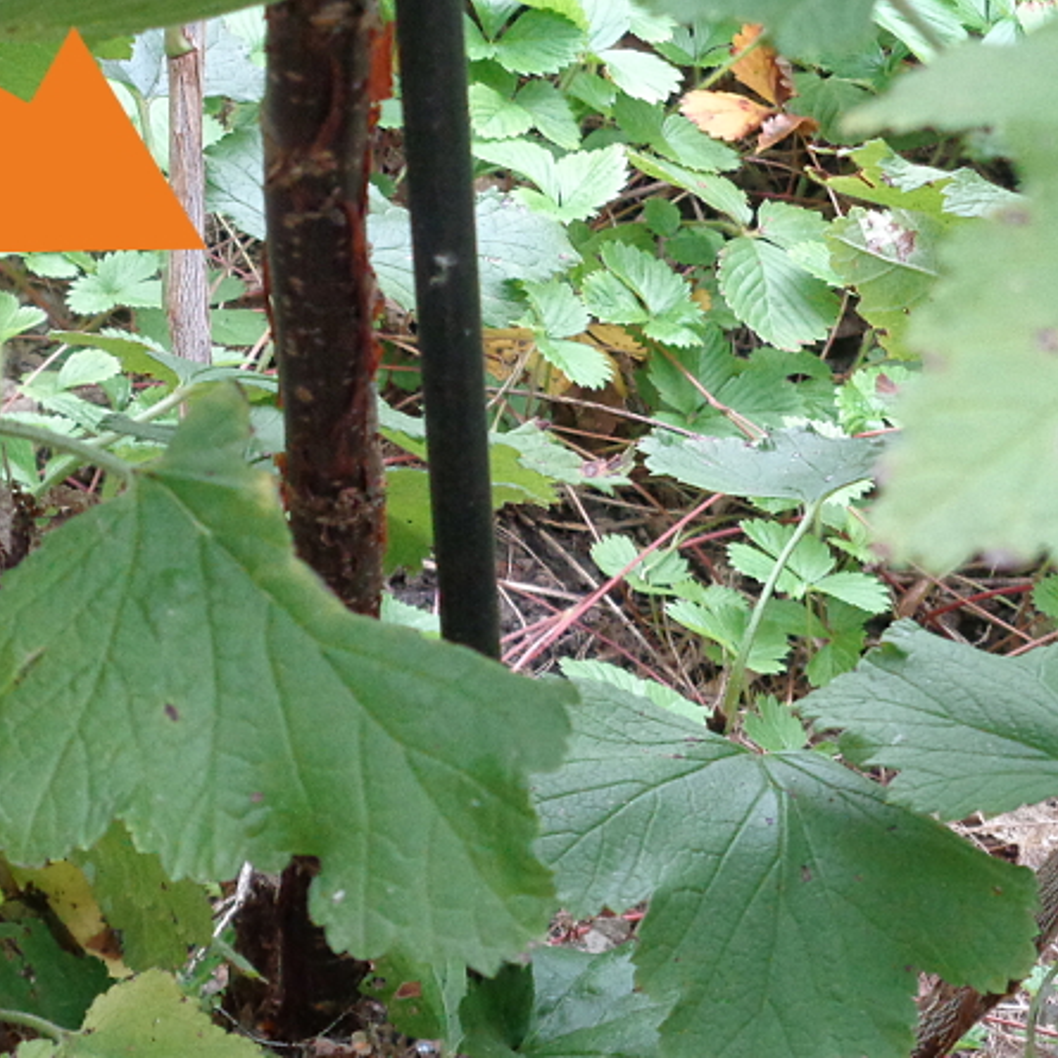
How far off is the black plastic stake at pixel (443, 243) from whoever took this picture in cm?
28.8 centimetres
